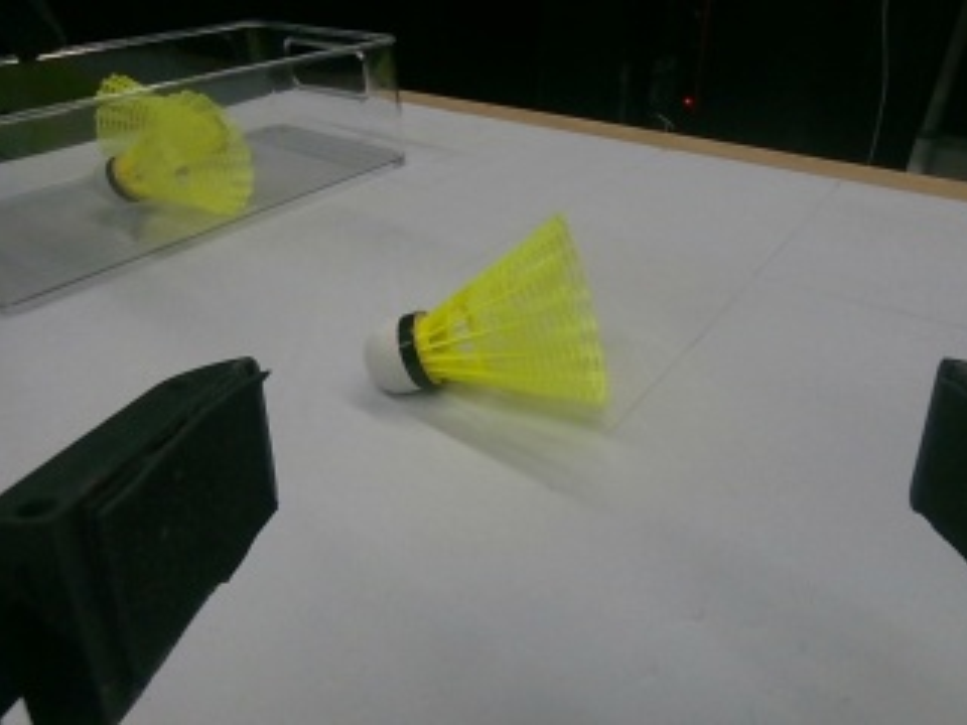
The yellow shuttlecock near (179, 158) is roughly 0.052 metres across.
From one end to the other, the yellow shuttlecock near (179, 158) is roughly 0.073 metres.
